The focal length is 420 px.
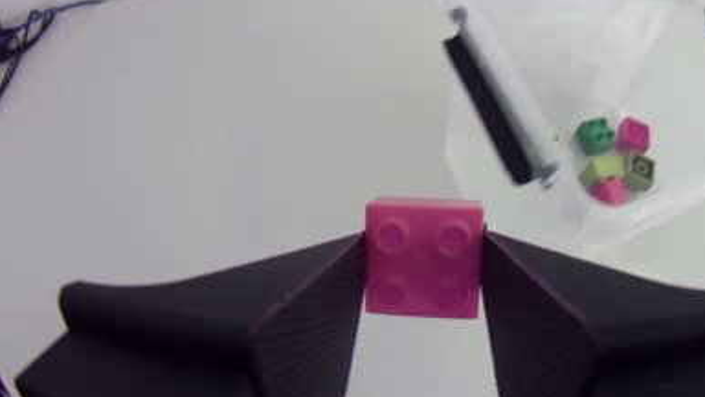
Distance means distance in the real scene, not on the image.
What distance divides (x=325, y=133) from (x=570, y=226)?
0.260m

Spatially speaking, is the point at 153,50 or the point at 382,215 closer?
the point at 382,215

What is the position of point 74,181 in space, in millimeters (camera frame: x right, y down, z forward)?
(-289, -5, 362)

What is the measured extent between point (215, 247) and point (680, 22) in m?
0.479

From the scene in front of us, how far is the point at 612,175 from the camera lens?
1.069 ft

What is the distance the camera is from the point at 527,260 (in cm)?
7.3

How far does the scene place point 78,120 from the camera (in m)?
0.395

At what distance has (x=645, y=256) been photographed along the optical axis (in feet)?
1.066

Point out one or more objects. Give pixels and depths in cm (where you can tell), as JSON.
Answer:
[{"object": "container", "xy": [687, 173]}, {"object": "pink brick", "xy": [425, 260], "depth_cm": 10.7}]

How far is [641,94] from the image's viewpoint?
0.376 meters

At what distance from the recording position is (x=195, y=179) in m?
0.366

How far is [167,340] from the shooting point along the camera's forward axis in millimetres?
46

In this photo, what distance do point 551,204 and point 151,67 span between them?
0.438 metres

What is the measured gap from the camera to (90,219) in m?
0.345

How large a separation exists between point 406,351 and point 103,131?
366mm

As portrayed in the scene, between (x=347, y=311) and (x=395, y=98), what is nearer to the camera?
(x=347, y=311)

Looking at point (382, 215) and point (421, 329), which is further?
point (421, 329)

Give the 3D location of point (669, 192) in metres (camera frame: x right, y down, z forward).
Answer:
(0.150, 0.003, 0.158)
